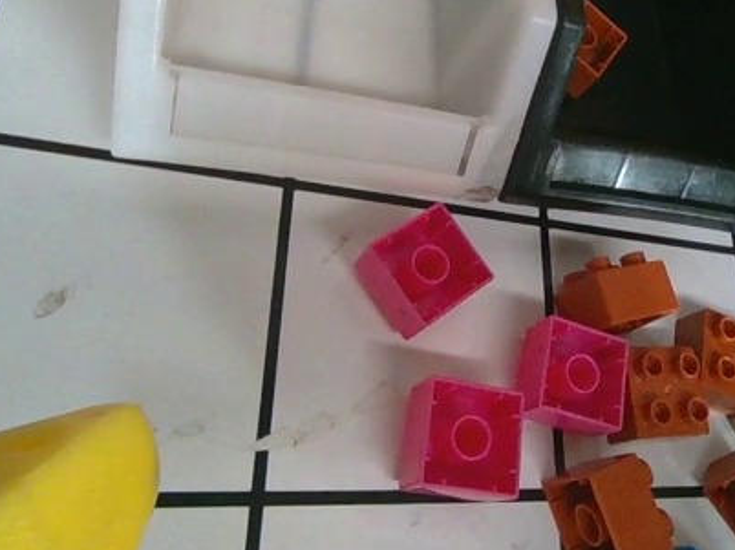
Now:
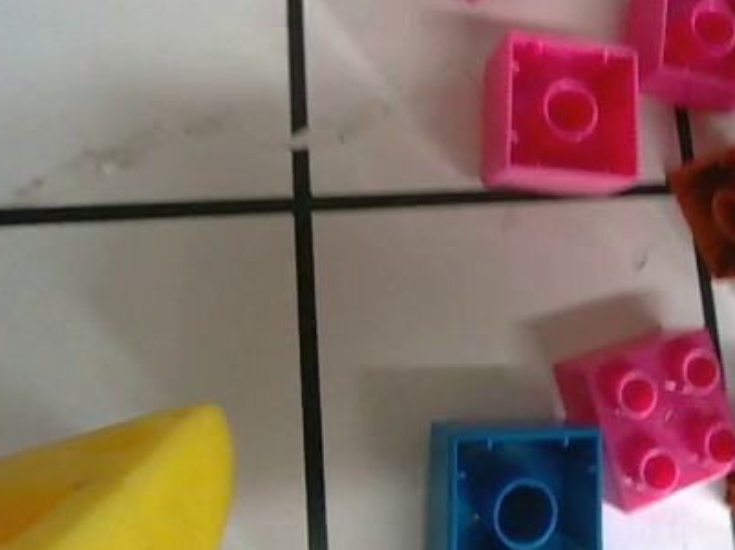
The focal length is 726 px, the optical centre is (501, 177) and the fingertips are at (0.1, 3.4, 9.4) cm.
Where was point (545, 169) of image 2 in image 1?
[449, 484]
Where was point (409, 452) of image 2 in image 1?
out of view
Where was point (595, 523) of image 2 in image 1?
out of view
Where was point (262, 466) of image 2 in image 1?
out of view
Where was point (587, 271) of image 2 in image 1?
out of view
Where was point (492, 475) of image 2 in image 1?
out of view
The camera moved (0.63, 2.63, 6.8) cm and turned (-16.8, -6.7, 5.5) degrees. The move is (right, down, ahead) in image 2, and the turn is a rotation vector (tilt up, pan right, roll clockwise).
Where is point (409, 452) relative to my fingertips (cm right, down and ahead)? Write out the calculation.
Same point in image 1: out of view, so can't triangulate
Depth by eye ≈ 15.8 cm
Right of the camera = (x - centre x) × depth / focal length = (409 - 501) × 15.8 / 726 = -2.0 cm
Down from the camera = (y - centre y) × depth / focal length = (452 - 177) × 15.8 / 726 = 6.0 cm
From the fingertips = (right, down, depth) - fingertips = (-2.0, 6.0, 15.8) - (0.1, 3.4, 9.4) = (-2.1, 2.6, 6.4) cm
Between the fingers? no
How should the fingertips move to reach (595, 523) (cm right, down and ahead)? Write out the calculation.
Same point in image 1: out of view, so can't triangulate
Depth by eye ≈ 14.2 cm
Right of the camera = (x - centre x) × depth / focal length = (595 - 501) × 14.2 / 726 = 1.8 cm
Down from the camera = (y - centre y) × depth / focal length = (523 - 177) × 14.2 / 726 = 6.8 cm
From the fingertips = (right, down, depth) - fingertips = (1.8, 6.8, 14.2) - (0.1, 3.4, 9.4) = (1.7, 3.4, 4.8) cm
Between the fingers? no
